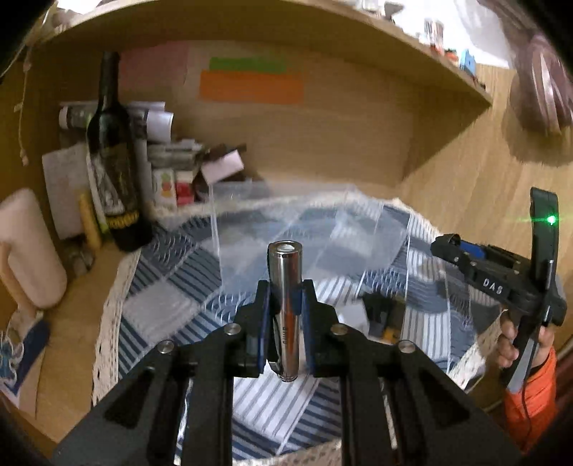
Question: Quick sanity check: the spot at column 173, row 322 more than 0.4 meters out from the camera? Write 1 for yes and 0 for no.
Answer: 0

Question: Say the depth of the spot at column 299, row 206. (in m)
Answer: 0.438 meters

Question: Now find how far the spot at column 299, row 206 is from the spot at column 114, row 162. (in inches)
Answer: 13.3 inches

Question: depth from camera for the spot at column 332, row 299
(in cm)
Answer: 26.2 centimeters

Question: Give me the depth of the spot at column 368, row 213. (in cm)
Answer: 35.5 centimeters

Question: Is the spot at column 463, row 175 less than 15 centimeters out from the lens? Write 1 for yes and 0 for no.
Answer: 0

